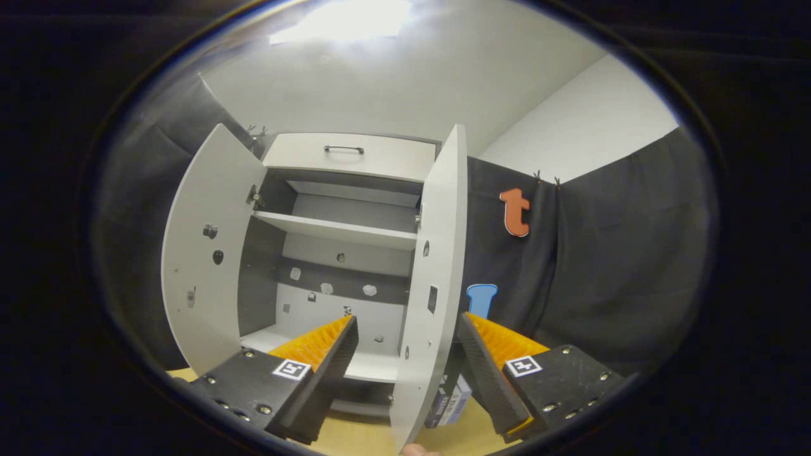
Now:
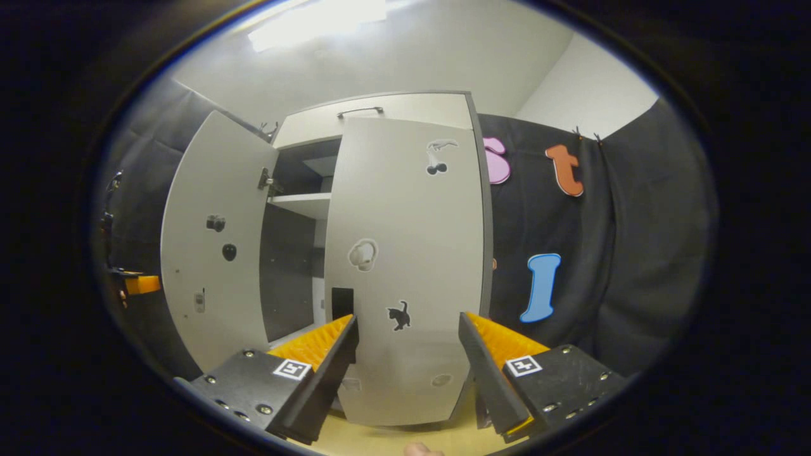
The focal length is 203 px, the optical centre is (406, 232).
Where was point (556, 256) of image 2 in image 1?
[494, 286]
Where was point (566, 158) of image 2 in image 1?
[518, 201]
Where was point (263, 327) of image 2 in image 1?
[237, 325]
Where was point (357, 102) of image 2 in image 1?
[342, 137]
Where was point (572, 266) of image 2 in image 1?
[508, 297]
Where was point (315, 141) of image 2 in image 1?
[301, 168]
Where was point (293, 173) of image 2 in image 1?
[274, 188]
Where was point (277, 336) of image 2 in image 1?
[245, 333]
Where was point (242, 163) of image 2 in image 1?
[237, 179]
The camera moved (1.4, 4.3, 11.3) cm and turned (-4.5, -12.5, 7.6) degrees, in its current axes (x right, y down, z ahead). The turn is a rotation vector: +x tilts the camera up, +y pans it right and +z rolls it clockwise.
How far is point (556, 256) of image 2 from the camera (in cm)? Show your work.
Match in image 1: (494, 286)
Lens distortion: too large to triangulate
Depth ≈ 66.0 cm
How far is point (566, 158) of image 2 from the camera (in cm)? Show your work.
Match in image 1: (518, 201)
Lens distortion: too large to triangulate
Depth ≈ 64.8 cm
